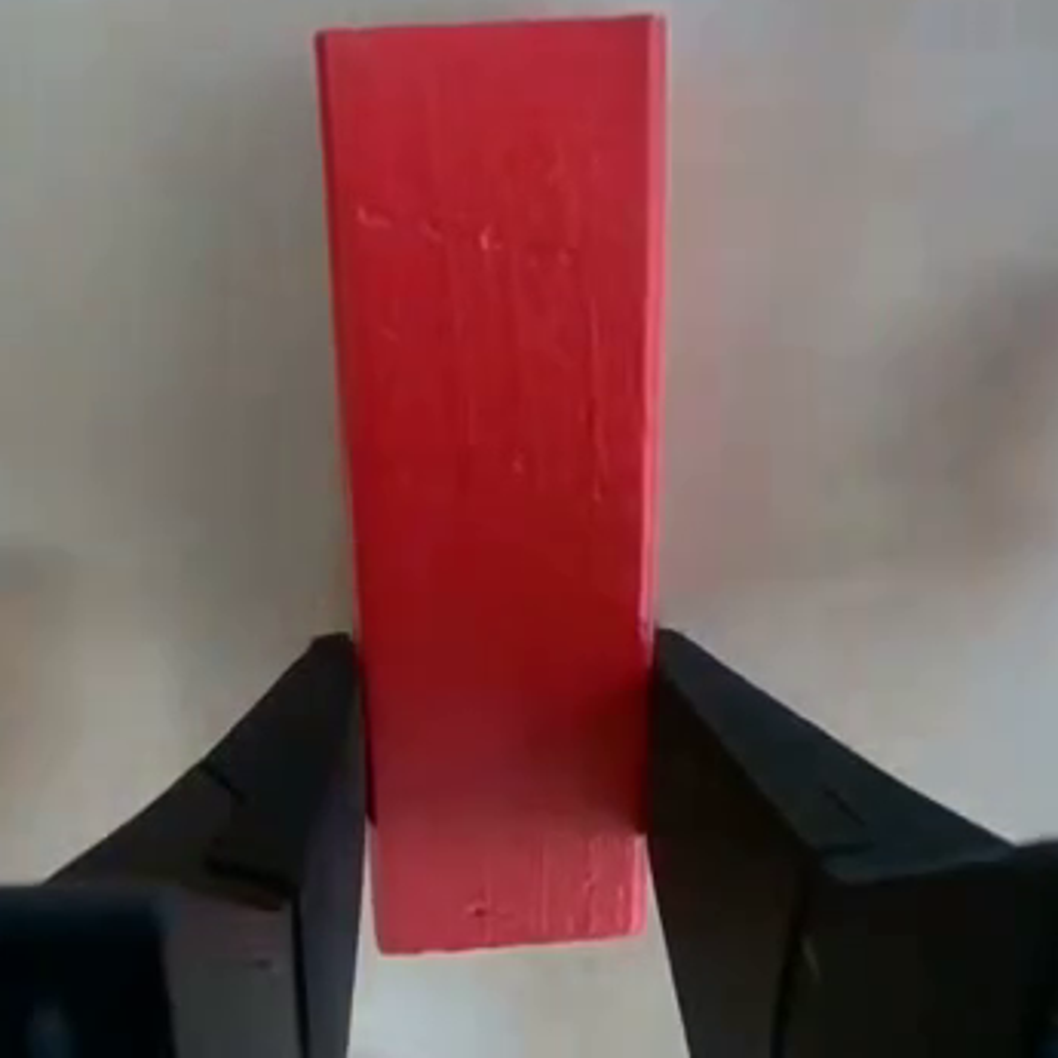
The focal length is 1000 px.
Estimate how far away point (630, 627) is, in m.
0.089
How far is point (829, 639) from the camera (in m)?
0.116
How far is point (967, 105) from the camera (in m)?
0.097
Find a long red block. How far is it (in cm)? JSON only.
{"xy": [489, 121], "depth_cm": 7.7}
